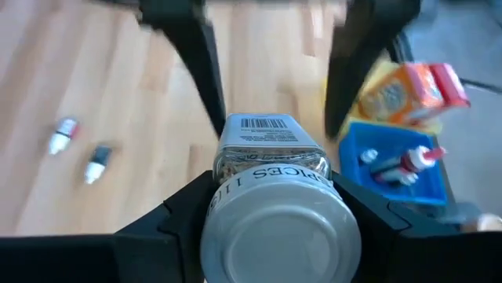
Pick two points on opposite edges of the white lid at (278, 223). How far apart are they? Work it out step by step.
Actual span ≈ 3.9 cm
Edge pixels: (205, 223), (356, 223)
Span in the image = 356 - 205 = 151 px
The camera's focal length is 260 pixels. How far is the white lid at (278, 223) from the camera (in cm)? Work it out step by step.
Distance from the camera = focal length × actual span / span in the image = 260 × 3.9 / 151 = 6.7 cm
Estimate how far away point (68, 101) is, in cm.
35.1
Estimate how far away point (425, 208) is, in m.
0.380
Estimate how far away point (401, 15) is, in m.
0.113
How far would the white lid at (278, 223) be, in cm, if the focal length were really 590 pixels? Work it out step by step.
Distance from the camera = focal length × actual span / span in the image = 590 × 3.9 / 151 = 15.2 cm
